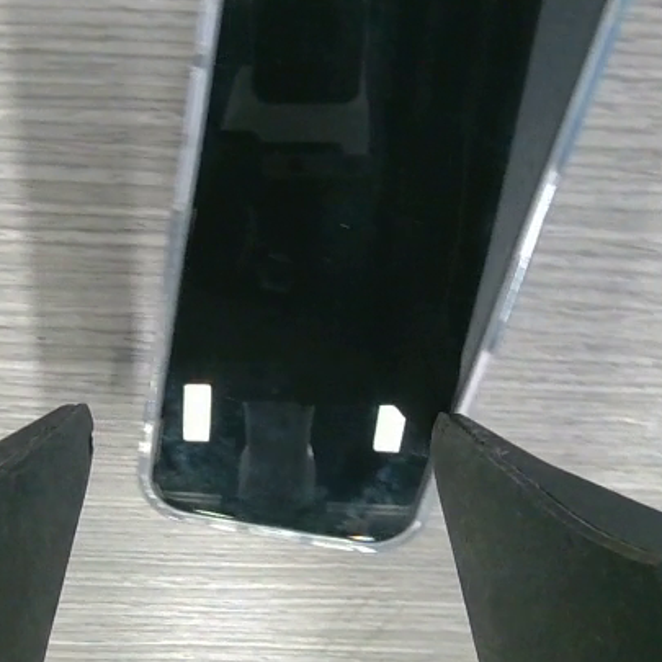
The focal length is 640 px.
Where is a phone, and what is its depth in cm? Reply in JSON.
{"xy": [383, 120], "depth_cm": 13.1}
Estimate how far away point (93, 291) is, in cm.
15.0
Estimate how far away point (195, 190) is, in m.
0.139
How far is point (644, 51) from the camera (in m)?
0.129
